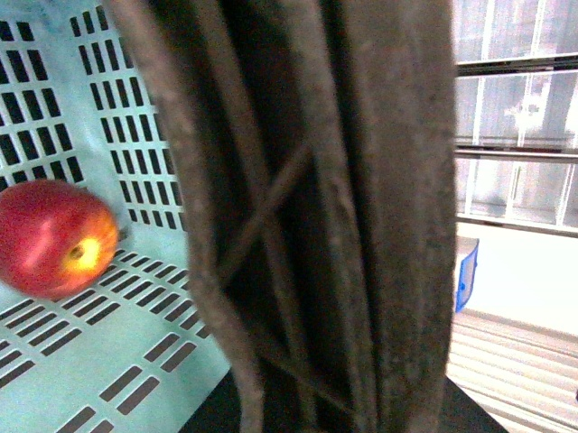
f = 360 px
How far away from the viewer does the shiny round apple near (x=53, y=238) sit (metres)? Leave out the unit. 0.221
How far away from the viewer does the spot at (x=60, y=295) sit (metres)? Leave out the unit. 0.240
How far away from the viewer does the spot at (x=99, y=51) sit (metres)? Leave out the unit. 0.262
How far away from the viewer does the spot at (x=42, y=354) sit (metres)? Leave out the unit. 0.212
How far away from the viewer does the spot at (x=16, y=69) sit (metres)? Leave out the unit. 0.254
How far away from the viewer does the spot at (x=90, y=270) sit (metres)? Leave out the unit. 0.248
